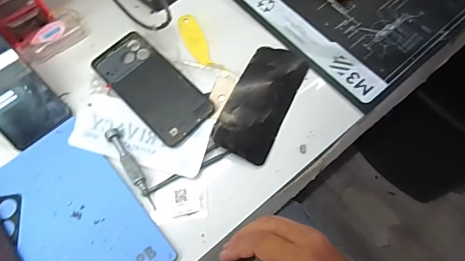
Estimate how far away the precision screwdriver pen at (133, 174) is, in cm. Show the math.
Edge pixels: (110, 129), (156, 209)
Actual size across the view: about 10.7 cm
Size in the image = sqrt((156 - 110)^2 + (209 - 129)^2) = 92 px
Focal length: about 370 px
Depth = focal length * actual size / size in the image = 370 * 10.7 / 92 = 43.0 cm
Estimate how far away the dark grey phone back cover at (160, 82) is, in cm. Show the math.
Edge pixels: (112, 45), (196, 130)
Actual size across the view: about 15.3 cm
Size in the image = sqrt((196 - 112)^2 + (130 - 45)^2) = 120 px
Depth = focal length * actual size / size in the image = 370 * 15.3 / 120 = 47.2 cm
